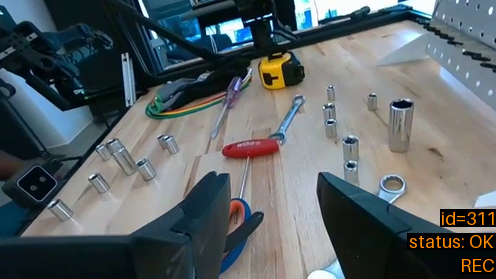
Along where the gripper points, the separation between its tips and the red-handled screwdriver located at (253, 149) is 20.9 centimeters.
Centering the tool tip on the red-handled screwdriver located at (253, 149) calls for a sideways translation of 0.9 centimeters to the left.
